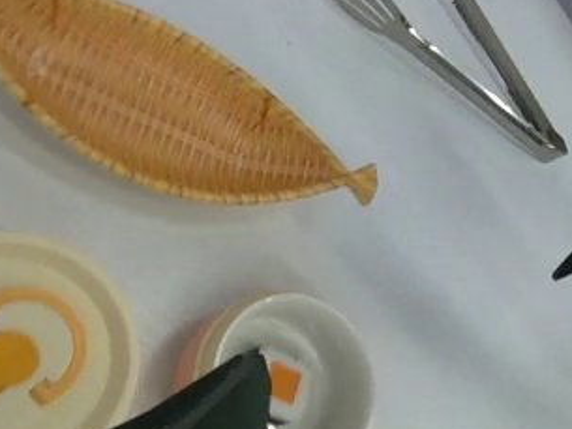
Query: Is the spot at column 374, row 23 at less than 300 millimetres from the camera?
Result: No.
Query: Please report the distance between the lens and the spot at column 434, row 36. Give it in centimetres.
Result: Around 65.0 centimetres.
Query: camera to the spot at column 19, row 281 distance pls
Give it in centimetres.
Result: Around 36.2 centimetres.
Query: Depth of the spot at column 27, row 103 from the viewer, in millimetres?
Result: Around 420 millimetres.
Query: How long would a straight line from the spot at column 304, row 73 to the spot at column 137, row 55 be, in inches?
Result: Around 5.3 inches.
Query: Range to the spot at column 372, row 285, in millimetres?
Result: Around 539 millimetres.
